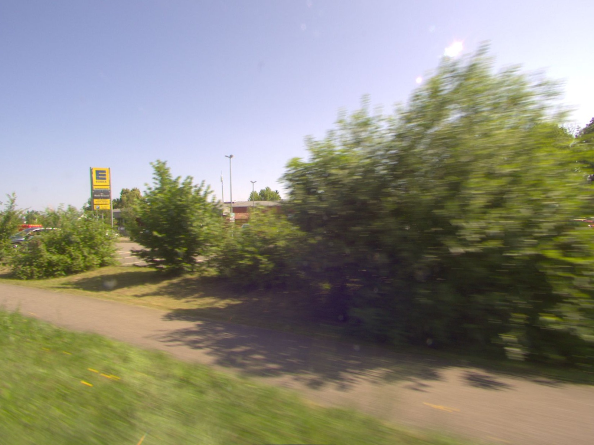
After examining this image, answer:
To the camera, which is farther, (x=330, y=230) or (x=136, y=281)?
(x=136, y=281)

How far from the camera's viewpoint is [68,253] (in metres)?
14.0

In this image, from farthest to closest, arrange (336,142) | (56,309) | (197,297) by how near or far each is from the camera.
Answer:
(197,297), (56,309), (336,142)

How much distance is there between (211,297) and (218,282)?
1513 mm

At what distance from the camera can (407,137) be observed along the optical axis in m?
5.88

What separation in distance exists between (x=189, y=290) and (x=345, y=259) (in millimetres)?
5505

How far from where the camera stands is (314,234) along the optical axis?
21.5ft

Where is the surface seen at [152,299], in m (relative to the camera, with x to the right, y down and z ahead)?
(-3.66, 1.86, 9.14)

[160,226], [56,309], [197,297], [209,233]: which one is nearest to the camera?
[56,309]

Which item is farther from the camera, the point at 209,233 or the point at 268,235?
the point at 209,233

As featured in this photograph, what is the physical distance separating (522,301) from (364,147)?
315 centimetres

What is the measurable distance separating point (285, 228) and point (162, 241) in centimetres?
446

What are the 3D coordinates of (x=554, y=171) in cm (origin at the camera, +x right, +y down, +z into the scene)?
(313, -59, 447)

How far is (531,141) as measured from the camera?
16.9 feet

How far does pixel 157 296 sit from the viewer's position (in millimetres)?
9469

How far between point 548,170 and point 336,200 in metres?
2.98

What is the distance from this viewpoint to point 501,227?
4.41 metres

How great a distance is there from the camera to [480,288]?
5.03 metres

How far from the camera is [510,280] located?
5019mm

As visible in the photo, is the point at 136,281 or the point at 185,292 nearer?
the point at 185,292

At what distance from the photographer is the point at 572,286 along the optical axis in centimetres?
451

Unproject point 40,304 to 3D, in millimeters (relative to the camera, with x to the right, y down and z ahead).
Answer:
(-5682, 1751, 7982)

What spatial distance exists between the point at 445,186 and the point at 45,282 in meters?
12.2
